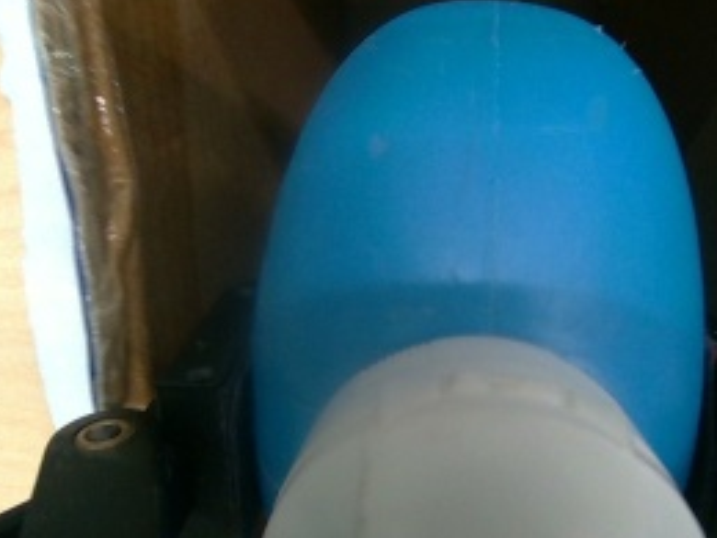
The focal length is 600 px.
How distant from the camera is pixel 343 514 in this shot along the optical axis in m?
0.056

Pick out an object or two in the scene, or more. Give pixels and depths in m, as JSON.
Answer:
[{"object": "blue bottle", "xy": [478, 222], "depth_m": 0.073}]

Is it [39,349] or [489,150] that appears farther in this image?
[39,349]

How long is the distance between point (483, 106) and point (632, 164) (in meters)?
0.021

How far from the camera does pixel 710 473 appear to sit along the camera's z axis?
3.01 inches

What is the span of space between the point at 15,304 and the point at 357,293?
0.293 metres

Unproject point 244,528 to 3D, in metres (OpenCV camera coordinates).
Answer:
(-0.015, 0.034, 0.078)

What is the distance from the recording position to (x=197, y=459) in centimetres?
7.6

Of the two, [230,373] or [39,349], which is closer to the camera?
[230,373]

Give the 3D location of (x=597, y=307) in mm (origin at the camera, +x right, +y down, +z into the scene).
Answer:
(30, 5, 73)

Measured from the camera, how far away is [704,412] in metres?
0.080

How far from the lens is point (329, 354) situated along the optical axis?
0.076 metres

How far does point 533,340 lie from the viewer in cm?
7.1

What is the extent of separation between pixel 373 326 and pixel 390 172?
0.065 ft

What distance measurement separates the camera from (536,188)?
0.074m

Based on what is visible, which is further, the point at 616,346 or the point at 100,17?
the point at 100,17

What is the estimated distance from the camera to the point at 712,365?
0.081 meters
